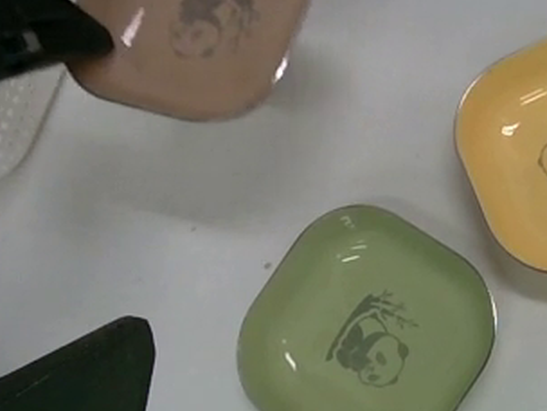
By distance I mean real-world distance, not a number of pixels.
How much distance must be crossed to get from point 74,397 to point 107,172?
484 mm

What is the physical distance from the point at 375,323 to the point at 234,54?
184 millimetres

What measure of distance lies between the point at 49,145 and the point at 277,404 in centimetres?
32.2

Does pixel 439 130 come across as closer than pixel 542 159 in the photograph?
No

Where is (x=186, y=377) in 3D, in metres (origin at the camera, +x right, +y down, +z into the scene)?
(-0.058, 0.117, 0.493)

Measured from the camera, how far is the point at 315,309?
1.484ft

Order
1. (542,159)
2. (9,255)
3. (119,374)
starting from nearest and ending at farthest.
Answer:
(119,374)
(542,159)
(9,255)

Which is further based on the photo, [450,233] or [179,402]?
[179,402]

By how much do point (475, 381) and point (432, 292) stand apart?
0.202ft

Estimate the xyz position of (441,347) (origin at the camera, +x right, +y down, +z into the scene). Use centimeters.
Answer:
(9.9, 8.3, 40.9)

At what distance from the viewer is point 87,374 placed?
12.1cm

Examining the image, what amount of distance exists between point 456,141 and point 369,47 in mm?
126

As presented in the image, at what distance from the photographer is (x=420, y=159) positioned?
1.514 ft

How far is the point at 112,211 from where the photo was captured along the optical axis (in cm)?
57.2

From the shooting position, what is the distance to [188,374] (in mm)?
493

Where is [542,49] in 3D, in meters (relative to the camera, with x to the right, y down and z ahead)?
(0.160, -0.093, 0.410)

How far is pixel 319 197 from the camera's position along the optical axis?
0.488 meters

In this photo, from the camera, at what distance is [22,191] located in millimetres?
625

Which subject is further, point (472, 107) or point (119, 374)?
point (472, 107)

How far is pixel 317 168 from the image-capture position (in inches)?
19.55

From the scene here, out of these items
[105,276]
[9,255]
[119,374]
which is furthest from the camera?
[9,255]

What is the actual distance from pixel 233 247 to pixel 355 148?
110 millimetres

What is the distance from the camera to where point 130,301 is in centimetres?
53.6
